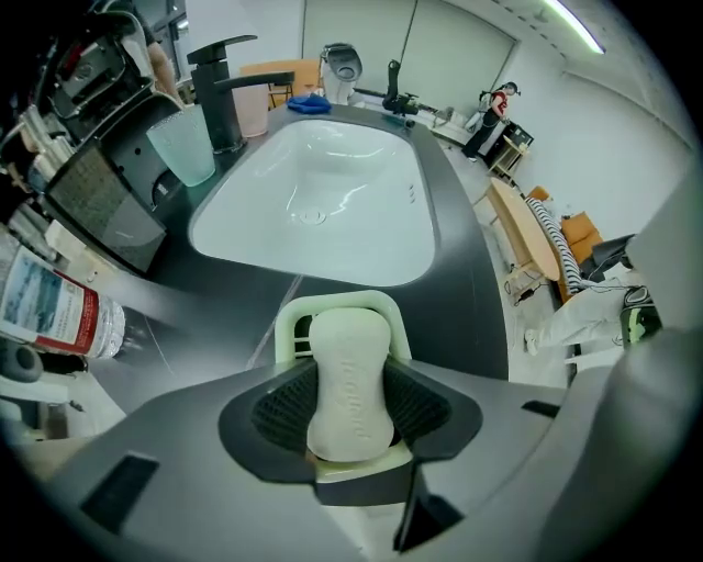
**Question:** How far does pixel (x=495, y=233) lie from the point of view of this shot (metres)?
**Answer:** approximately 1.564 metres

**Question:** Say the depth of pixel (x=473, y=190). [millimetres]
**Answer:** approximately 1953 millimetres

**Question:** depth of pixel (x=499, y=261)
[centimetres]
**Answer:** approximately 138.0 centimetres

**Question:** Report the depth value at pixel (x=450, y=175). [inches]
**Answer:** approximately 10.4 inches

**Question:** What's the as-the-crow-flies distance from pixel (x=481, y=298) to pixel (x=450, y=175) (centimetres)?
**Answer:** approximately 25.3 centimetres

